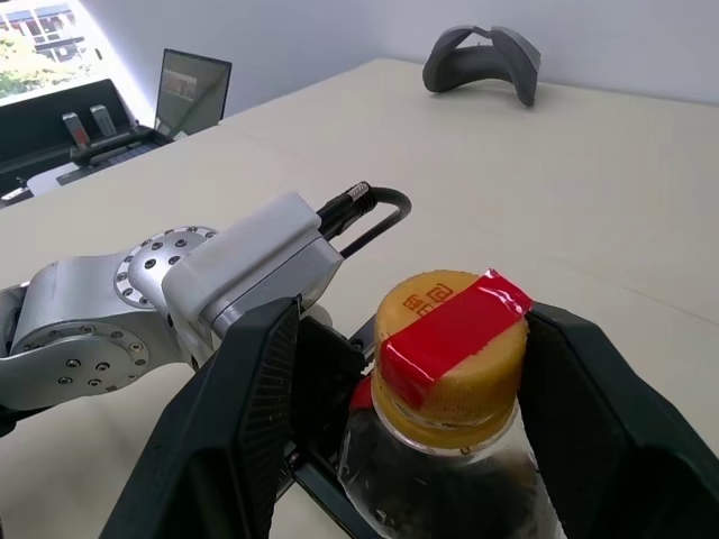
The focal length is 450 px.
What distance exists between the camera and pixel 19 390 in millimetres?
200

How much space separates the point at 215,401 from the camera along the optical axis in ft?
0.212

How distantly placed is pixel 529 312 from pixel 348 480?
5.7cm

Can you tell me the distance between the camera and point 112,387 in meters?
0.224

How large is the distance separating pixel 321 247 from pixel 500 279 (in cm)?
6.1

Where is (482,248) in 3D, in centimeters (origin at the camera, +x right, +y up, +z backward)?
(10.8, 1.8, -37.4)

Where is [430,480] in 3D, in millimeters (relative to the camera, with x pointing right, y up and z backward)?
(15, -42, -87)

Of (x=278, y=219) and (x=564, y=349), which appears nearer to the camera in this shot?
(x=564, y=349)

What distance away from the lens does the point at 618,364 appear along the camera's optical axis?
7.0cm

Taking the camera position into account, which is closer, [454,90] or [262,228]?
[262,228]

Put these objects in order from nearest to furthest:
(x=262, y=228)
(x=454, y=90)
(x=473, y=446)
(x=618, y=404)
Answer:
(x=618, y=404) < (x=473, y=446) < (x=262, y=228) < (x=454, y=90)

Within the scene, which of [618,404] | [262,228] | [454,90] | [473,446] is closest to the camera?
[618,404]

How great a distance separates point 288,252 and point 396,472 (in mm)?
69

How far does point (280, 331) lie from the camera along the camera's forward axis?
0.278 feet

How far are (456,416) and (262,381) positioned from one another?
0.113 feet

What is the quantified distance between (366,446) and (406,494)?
13 millimetres

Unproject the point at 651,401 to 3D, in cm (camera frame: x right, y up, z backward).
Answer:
(4.3, -1.9, -6.3)

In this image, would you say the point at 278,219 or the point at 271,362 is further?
the point at 278,219

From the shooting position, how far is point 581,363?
2.77 inches

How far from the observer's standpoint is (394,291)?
0.090 metres

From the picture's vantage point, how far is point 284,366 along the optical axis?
0.087 meters

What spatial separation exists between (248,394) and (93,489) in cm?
26.3

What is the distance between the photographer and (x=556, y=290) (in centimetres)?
32.8
